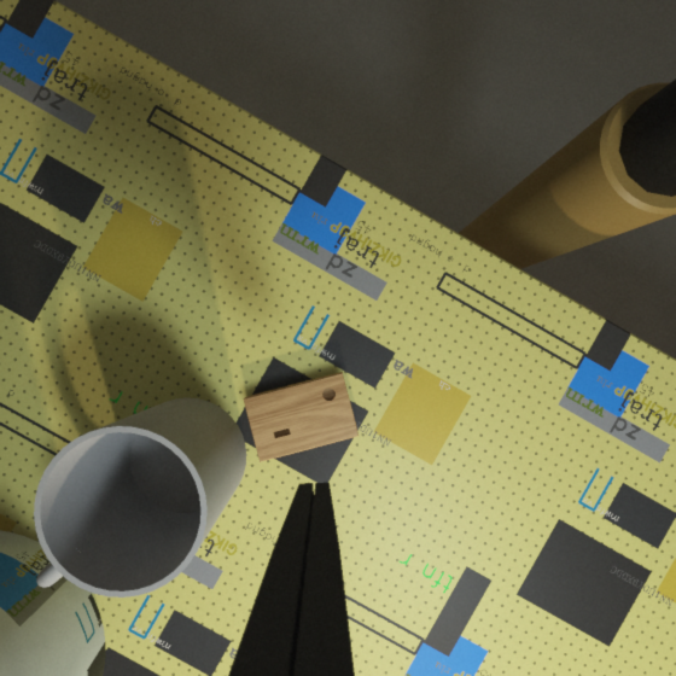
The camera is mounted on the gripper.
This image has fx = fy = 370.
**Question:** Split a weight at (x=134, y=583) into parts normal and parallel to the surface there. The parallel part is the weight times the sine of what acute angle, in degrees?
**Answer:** 89

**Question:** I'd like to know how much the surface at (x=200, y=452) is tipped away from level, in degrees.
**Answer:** 90

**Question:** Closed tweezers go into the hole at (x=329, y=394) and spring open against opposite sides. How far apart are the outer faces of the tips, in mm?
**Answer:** 9

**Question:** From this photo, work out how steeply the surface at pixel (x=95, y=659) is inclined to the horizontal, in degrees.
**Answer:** 81

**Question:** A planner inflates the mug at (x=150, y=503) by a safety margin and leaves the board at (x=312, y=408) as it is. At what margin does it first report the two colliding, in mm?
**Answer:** 9

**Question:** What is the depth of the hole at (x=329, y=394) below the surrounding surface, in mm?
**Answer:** 6

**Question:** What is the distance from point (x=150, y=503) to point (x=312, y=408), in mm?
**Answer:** 132

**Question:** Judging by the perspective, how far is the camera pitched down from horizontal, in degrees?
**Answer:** 89

